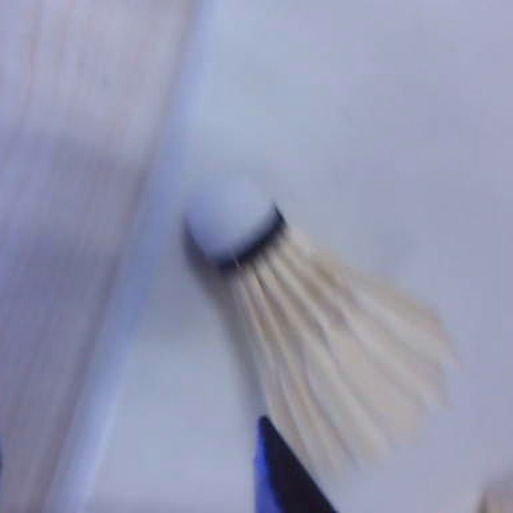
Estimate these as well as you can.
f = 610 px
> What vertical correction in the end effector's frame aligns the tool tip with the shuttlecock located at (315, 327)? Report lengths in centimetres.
Move 4.5 cm down.
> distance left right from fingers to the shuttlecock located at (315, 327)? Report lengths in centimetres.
4.4 cm to the right or so.
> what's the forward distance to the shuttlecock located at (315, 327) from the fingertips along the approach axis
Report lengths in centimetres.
That'd be 6.9 cm.
